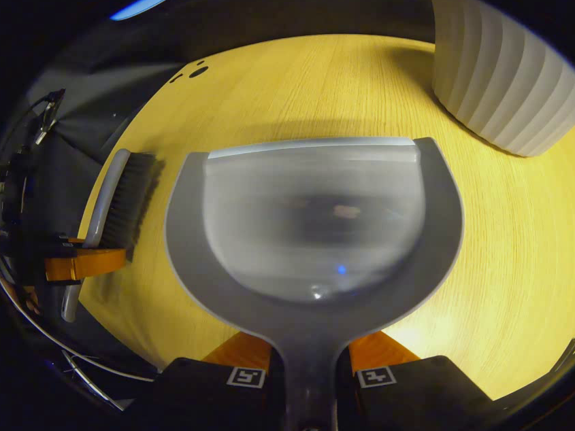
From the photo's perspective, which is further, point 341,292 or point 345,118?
point 345,118

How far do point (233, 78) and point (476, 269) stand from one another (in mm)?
483

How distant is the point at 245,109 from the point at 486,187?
1.043 ft

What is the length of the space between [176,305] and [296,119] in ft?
0.920

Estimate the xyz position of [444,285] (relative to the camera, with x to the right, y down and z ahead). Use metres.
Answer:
(0.126, 0.064, 0.133)

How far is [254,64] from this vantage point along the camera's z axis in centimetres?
33.1

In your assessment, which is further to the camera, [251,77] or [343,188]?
[251,77]

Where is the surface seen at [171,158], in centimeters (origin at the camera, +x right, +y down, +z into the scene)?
(-17.6, -9.8, 28.5)

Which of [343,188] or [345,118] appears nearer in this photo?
[343,188]

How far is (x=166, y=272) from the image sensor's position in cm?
22.0

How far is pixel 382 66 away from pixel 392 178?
25.8 centimetres

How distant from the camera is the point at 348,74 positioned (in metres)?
0.247

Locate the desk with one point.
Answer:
[537,255]

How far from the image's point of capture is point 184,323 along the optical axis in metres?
0.191

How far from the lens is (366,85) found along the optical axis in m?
0.229

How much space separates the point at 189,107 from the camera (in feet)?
1.087

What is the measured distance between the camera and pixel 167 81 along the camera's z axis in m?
0.492

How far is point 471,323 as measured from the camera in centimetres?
11.1

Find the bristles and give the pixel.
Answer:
(132, 197)
